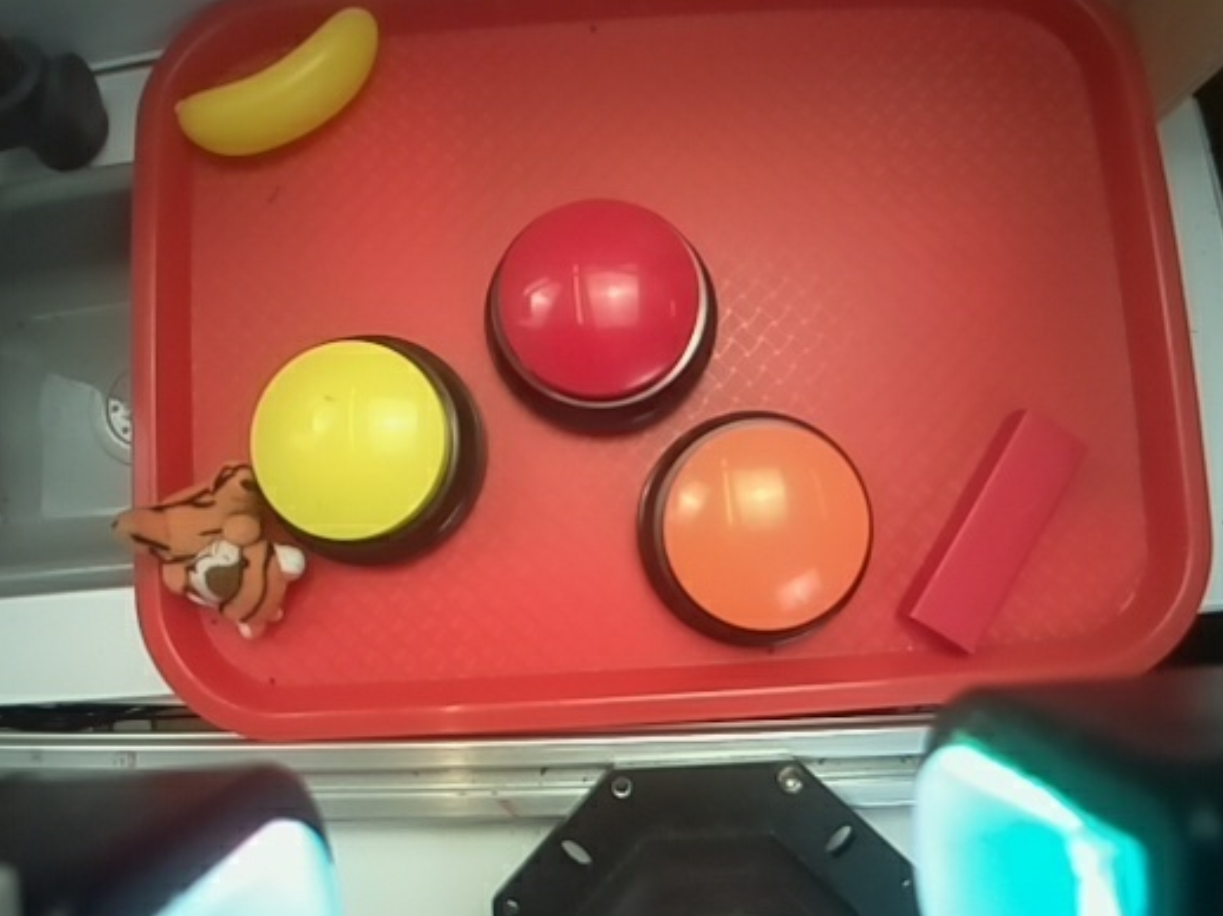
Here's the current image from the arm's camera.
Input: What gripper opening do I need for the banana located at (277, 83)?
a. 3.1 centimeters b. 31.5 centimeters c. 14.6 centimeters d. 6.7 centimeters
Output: a
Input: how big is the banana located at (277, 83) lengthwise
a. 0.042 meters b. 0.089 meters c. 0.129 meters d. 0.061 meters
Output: b
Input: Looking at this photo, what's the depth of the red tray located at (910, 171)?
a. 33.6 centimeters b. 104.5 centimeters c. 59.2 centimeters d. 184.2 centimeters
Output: a
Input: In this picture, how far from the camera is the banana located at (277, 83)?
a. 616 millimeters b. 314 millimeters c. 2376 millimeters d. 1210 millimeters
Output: b
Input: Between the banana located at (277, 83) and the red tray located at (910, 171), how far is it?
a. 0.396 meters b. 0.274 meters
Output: b
